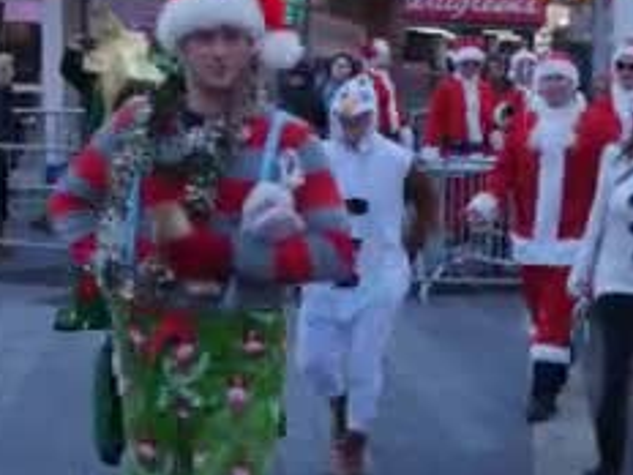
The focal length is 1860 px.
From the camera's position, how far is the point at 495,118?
1520 cm

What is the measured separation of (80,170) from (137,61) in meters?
0.52

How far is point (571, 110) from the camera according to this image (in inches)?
346

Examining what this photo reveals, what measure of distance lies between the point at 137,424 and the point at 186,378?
199 mm

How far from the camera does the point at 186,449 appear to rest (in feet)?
14.9

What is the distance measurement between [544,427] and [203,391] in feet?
14.1

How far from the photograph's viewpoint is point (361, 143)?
304 inches

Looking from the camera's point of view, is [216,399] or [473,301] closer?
[216,399]

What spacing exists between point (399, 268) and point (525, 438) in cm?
118

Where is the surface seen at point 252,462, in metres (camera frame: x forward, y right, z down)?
(4.48, -0.15, 0.54)

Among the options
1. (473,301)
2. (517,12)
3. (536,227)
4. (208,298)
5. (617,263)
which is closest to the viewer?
(208,298)

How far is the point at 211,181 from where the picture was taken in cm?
443

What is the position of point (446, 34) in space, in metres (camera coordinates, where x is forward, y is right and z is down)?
(53.53, 3.75, -5.89)

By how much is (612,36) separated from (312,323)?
17.5 m

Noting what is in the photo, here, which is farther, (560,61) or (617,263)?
(560,61)

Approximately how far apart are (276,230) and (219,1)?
65 cm

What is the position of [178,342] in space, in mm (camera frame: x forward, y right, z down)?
(4465, -327, 250)

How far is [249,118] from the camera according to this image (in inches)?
179

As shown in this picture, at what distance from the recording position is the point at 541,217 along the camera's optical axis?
8608 mm

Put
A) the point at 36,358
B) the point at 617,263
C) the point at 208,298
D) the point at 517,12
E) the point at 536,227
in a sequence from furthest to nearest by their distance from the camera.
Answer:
the point at 517,12 > the point at 36,358 > the point at 536,227 > the point at 617,263 > the point at 208,298

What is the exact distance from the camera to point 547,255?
853 centimetres

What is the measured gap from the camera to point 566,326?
27.8 ft
